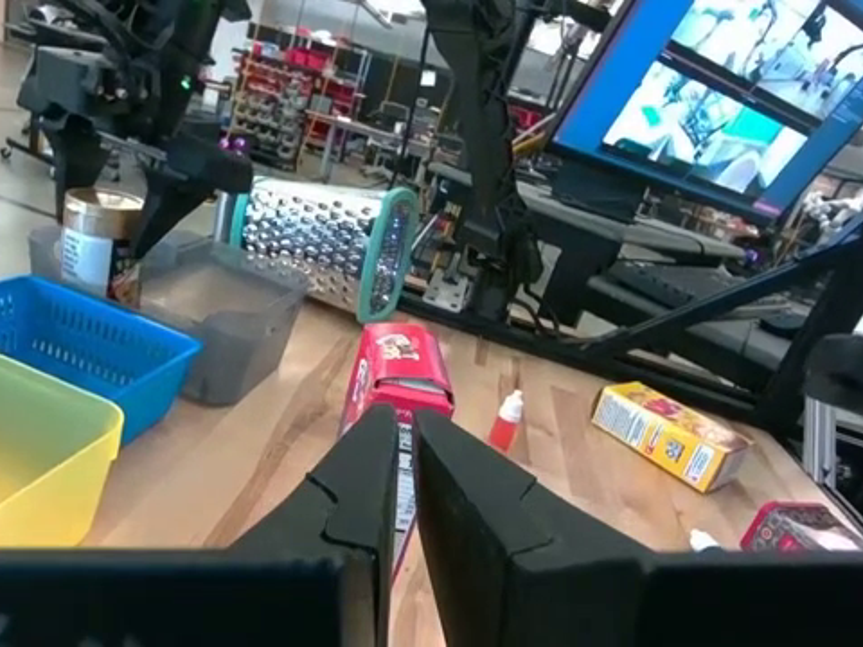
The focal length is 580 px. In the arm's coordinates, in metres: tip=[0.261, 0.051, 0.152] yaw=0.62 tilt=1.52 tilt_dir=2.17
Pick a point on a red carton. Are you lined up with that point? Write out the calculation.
Red carton: pixel (401, 380)
Going straight down, the gripper lands: below the picture
Gap right in the picture ≈ 0.031 m
Gap up in the picture ≈ 0.157 m
Picture right, in the arm's axes = (cos(yaw), sin(yaw)) = (cos(0.62), sin(0.62)) = (0.814, 0.581)
Picture up, in the arm's axes = (-sin(yaw), cos(yaw)) = (-0.581, 0.814)
Move = gap right × picture right + gap up × picture up = 0.031 × (0.814, 0.581) + 0.157 × (-0.581, 0.814) = (-0.066, 0.146) m
Target = tip + move = (0.261, 0.051) + (-0.066, 0.146) = (0.195, 0.197) m
Distance to move = √((-0.066)² + 0.146²) = 0.160 m
Lined up (within 0.02 m)? 0.160 ≥ 0.02, so no
